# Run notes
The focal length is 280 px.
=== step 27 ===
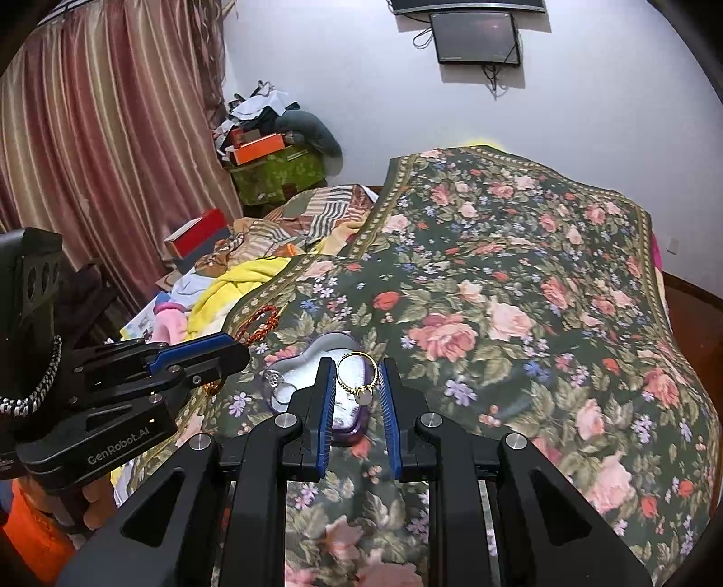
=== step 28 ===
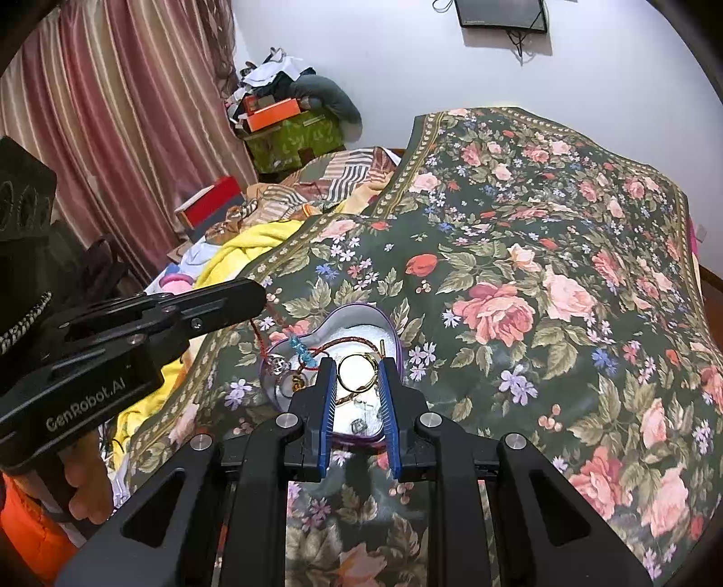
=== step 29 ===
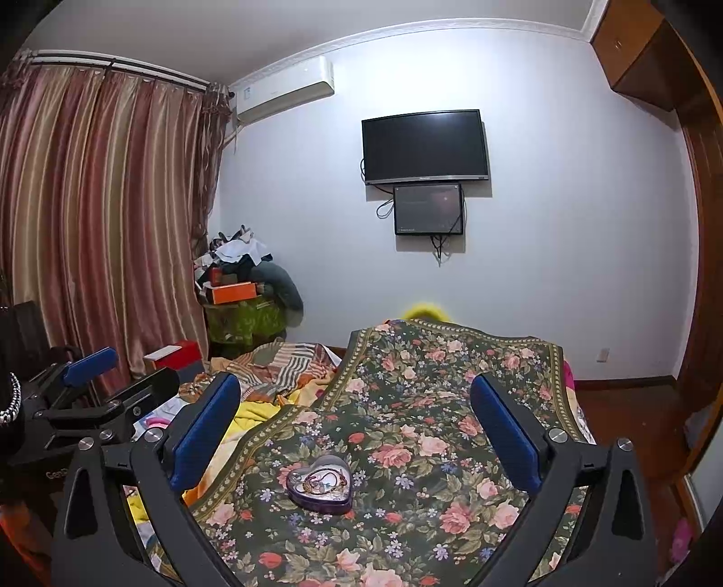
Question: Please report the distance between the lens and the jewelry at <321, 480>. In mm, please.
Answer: The distance between the lens and the jewelry at <321, 480> is 350 millimetres.

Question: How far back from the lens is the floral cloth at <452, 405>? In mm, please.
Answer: Measured from the camera, the floral cloth at <452, 405> is 573 millimetres away.

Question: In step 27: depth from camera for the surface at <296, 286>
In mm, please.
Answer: The depth of the surface at <296, 286> is 359 millimetres.

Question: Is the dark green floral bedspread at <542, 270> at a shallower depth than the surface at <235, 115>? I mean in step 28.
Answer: yes

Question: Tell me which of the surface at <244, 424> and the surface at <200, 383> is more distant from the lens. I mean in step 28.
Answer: Measured from the camera, the farther of the surface at <244, 424> and the surface at <200, 383> is the surface at <200, 383>.

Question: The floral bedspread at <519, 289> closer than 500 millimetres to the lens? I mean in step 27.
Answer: yes

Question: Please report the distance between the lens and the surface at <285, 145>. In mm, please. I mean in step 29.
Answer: The scene depth at the surface at <285, 145> is 1765 millimetres.

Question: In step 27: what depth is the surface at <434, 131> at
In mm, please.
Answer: The depth of the surface at <434, 131> is 1214 millimetres.

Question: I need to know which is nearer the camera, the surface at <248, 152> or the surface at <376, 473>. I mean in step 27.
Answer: When the surface at <248, 152> and the surface at <376, 473> are compared by distance to the camera, the closer is the surface at <376, 473>.

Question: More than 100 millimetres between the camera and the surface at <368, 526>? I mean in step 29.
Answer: yes

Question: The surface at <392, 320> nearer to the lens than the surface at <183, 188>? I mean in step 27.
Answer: yes

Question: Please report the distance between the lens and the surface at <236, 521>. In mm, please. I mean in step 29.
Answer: The distance from the camera to the surface at <236, 521> is 272 millimetres.

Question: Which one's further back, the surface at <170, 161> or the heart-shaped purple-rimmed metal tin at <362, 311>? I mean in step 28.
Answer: Seen from the camera, of the surface at <170, 161> and the heart-shaped purple-rimmed metal tin at <362, 311> the further one is the surface at <170, 161>.

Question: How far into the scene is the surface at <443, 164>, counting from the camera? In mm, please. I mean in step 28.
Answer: The depth of the surface at <443, 164> is 459 millimetres.

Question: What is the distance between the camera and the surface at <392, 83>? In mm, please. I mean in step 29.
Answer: The distance from the camera to the surface at <392, 83> is 1383 millimetres.

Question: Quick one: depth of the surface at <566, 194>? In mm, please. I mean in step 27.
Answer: The range from the camera to the surface at <566, 194> is 483 millimetres.

